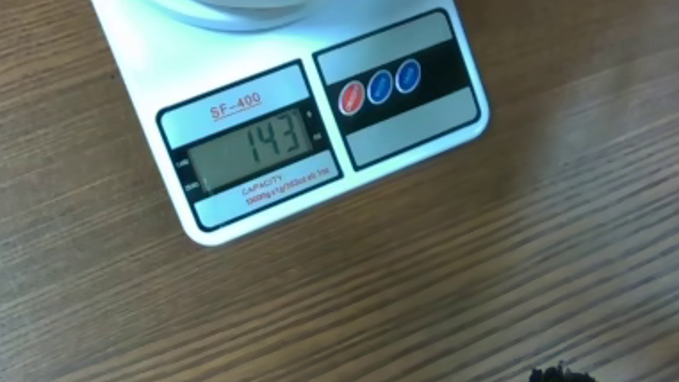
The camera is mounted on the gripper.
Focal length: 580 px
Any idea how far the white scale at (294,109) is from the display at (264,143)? Around 20 mm.
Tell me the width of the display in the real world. Around 20 mm.
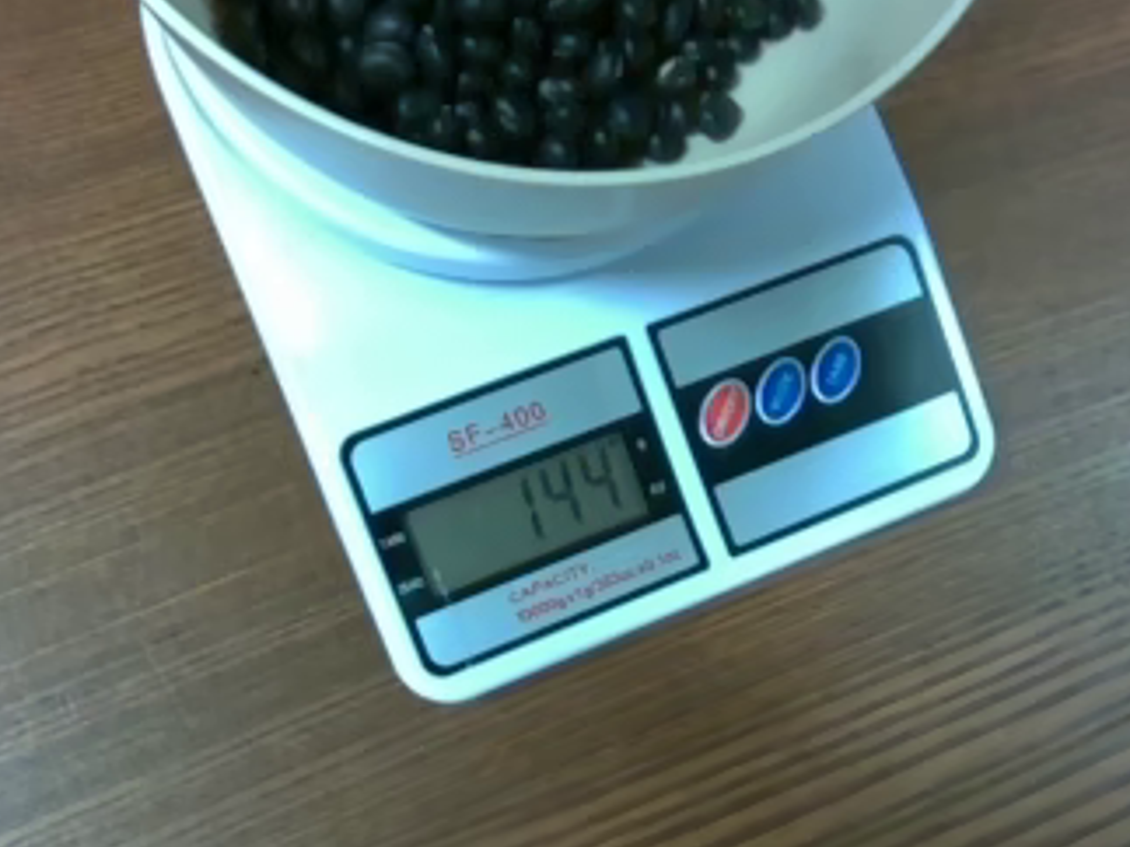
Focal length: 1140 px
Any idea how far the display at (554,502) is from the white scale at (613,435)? Around 20 mm.
